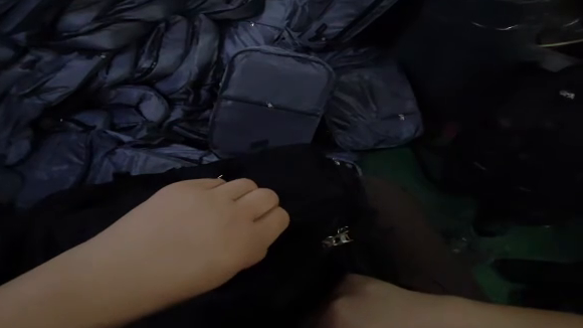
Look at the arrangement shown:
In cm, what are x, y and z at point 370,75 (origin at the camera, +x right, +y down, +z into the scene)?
(27.7, -40.2, 104.6)

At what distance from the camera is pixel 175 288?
18.2 centimetres

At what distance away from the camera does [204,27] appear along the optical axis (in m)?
1.065

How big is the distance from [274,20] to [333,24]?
36.2 centimetres

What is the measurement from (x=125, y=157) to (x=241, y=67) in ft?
1.705

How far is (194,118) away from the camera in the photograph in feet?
3.607

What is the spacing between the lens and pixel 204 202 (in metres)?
0.192

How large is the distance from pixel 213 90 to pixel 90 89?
1.512 ft

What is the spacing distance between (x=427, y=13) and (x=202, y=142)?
91.5 cm

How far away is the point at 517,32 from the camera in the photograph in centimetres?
66.8

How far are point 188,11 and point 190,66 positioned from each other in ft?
0.983

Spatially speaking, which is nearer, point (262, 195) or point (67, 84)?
point (262, 195)

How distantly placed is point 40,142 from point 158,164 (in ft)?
2.043

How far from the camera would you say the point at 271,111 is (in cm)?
95.0

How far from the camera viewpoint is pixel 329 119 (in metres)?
1.058

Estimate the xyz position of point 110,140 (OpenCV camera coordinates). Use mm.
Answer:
(-593, -106, 1051)

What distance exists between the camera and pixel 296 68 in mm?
875

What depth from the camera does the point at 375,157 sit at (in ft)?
3.657

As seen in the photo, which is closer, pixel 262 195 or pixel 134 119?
pixel 262 195

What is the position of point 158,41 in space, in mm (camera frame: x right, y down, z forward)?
(-477, -569, 1038)

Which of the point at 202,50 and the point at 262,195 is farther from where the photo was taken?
the point at 202,50
